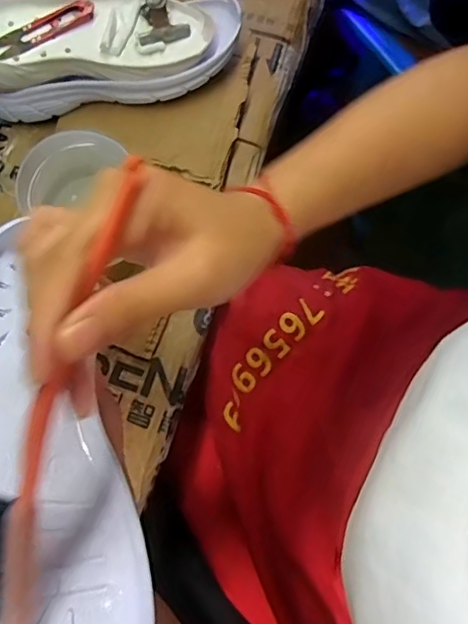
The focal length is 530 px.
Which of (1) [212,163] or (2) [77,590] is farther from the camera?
(1) [212,163]

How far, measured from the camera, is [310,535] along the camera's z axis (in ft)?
1.50

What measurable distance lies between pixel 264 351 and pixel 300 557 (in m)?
0.17

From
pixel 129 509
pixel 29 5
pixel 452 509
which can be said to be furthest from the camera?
pixel 29 5

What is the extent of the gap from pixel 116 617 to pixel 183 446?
322 mm

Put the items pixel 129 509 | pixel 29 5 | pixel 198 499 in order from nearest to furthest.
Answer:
pixel 129 509 → pixel 29 5 → pixel 198 499

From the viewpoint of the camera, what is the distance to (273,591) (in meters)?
0.46

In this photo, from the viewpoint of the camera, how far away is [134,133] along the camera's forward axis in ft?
1.53

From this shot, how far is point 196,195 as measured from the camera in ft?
0.70

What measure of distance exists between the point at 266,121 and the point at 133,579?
1.354 feet

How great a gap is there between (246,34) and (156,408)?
1.218 ft

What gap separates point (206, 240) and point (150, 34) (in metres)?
0.34

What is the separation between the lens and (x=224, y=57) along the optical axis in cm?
46.8

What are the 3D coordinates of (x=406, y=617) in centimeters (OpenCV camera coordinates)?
(6.9, 12.4, 25.0)

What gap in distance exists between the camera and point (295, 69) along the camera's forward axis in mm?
533

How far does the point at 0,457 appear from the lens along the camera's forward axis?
24.5 cm

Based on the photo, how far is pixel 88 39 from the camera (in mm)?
432

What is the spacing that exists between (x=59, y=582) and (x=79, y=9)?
1.456ft

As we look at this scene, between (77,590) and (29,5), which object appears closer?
(77,590)

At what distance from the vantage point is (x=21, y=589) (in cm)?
18.5

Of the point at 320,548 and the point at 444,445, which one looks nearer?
the point at 444,445

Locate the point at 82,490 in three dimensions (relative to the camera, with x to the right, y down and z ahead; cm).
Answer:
(-7.0, 8.0, 24.8)

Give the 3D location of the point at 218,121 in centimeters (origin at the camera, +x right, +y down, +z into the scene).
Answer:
(-1.5, -18.2, 48.2)
